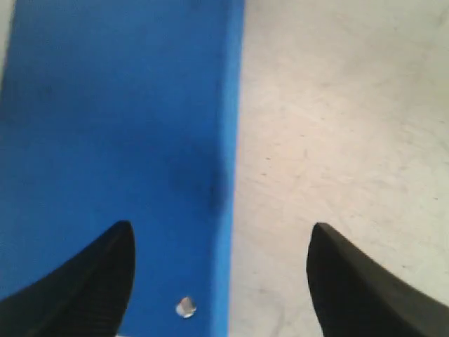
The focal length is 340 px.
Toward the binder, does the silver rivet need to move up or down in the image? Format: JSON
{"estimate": "up"}

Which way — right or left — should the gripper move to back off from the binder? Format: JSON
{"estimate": "right"}

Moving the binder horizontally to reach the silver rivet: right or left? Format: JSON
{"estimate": "right"}

